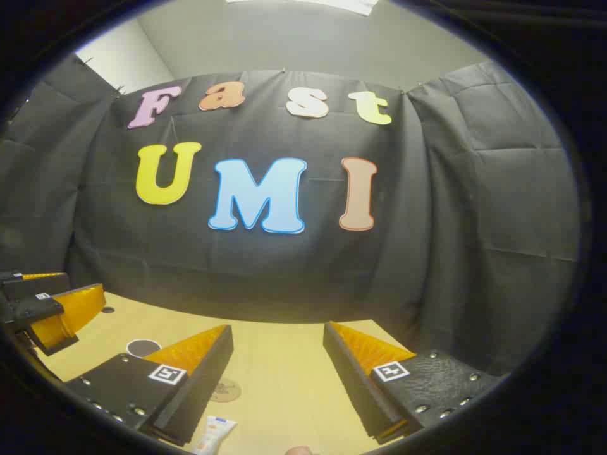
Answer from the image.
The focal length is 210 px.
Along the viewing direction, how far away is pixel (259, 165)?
Estimated at 748mm.
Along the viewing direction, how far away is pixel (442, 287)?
Estimated at 637mm.
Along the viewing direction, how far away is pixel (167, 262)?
Estimated at 694mm.
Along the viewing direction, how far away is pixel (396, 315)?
Estimated at 737mm.
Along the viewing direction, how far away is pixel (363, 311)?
Estimated at 759mm.
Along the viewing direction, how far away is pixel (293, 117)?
Estimated at 773mm.
